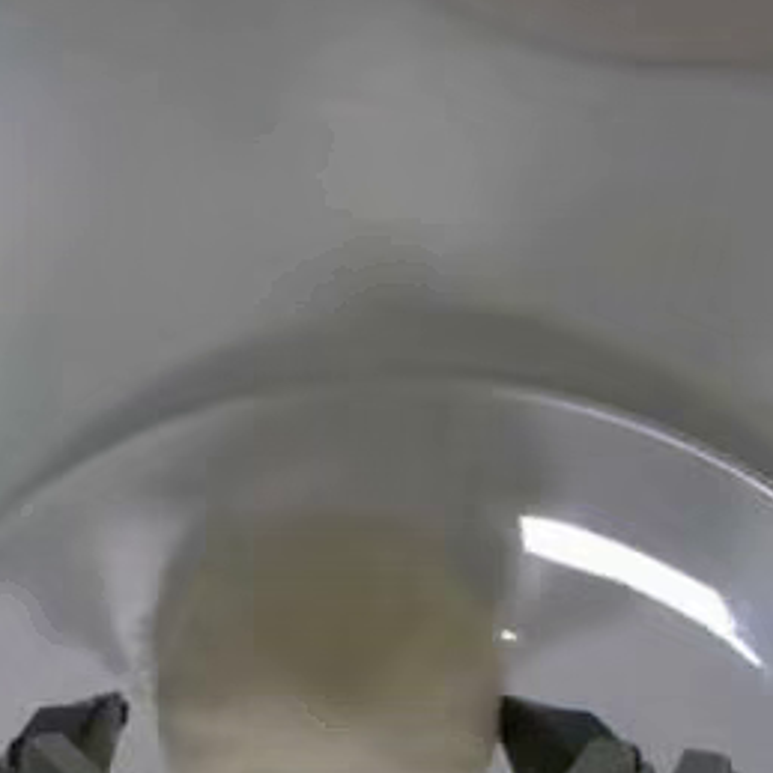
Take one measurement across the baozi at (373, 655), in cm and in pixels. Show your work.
Physical span ≈ 8.5 cm
Edges: (150, 655), (502, 655)
Apparent span = 502 - 150 = 352 px
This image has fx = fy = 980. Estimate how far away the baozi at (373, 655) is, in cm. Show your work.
Distance from the camera = focal length × physical span / apparent span = 980 × 8.5 / 352 = 23.7 cm
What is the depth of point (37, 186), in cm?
25.3
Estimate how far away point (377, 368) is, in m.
0.250
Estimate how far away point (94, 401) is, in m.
0.250
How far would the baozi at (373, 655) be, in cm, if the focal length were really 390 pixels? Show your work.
Distance from the camera = focal length × physical span / apparent span = 390 × 8.5 / 352 = 9.4 cm
